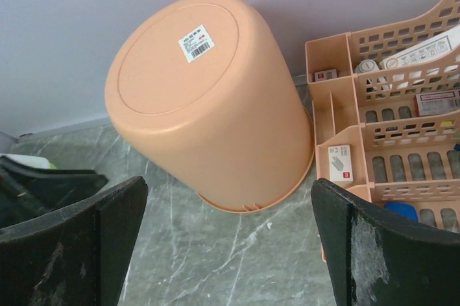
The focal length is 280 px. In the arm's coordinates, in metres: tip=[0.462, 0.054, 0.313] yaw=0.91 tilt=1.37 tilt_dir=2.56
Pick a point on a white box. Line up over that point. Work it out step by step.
White box: pixel (338, 152)
Going straight down, the gripper lands at: (311, 256)
Error right in the picture ≈ 0.059 m
Error up in the picture ≈ 0.133 m
Picture right, in the arm's axes = (cos(yaw), sin(yaw)) = (cos(0.91), sin(0.91)) = (0.614, 0.790)
Picture up, in the arm's axes = (-sin(yaw), cos(yaw)) = (-0.790, 0.614)
Move = error right · picture right + error up · picture up = 0.059 · (0.614, 0.790) + 0.133 · (-0.790, 0.614) = (-0.069, 0.128) m
Goal = tip + move = (0.462, 0.054) + (-0.069, 0.128) = (0.393, 0.182) m
Distance to move = √((-0.069)² + 0.128²) = 0.145 m
Lined up before the move (within 0.02 m)? 0.145 ≥ 0.02, so no
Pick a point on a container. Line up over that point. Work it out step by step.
Container: pixel (206, 111)
Going straight down, the gripper lands at: (311, 256)
Error right in the picture ≈ -0.048 m
Error up in the picture ≈ 0.097 m
Picture right, in the arm's axes = (cos(yaw), sin(yaw)) = (cos(0.91), sin(0.91)) = (0.614, 0.790)
Picture up, in the arm's axes = (-sin(yaw), cos(yaw)) = (-0.790, 0.614)
Move = error right · picture right + error up · picture up = -0.048 · (0.614, 0.790) + 0.097 · (-0.790, 0.614) = (-0.106, 0.022) m
Goal = tip + move = (0.462, 0.054) + (-0.106, 0.022) = (0.356, 0.076) m
Distance to move = √((-0.106)² + 0.022²) = 0.108 m
Lined up before the move (within 0.02 m)? 0.108 ≥ 0.02, so no
